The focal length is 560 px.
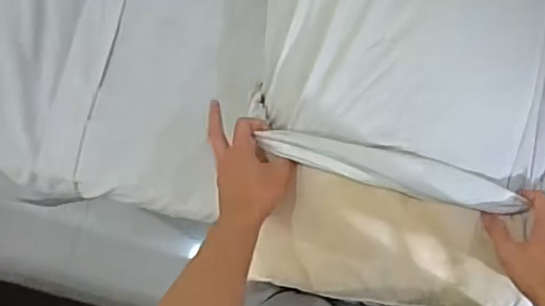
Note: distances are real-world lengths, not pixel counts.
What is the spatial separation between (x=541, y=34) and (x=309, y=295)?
43.0 cm

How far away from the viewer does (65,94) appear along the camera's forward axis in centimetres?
85.0

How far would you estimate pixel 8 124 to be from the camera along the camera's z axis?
86.7 cm

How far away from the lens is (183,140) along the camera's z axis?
2.792 ft

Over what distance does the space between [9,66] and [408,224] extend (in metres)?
0.574

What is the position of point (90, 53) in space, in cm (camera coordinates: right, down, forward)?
(-24.0, -14.2, 85.3)

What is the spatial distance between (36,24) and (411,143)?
0.538m

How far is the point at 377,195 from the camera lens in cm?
66.4

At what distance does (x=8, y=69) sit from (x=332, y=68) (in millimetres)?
452

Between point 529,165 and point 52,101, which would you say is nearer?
point 529,165

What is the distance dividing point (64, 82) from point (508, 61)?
1.951ft

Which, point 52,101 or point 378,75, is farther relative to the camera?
point 52,101

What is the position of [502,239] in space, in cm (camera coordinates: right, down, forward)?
(26.6, 10.2, 62.6)

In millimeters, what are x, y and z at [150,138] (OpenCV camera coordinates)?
(-160, -24, 854)

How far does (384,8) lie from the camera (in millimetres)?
648

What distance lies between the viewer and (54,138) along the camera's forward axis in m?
0.860

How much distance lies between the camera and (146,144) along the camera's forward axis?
855mm

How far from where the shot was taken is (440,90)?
643mm

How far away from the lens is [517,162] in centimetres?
63.3

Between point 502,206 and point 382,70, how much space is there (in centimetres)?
21.4
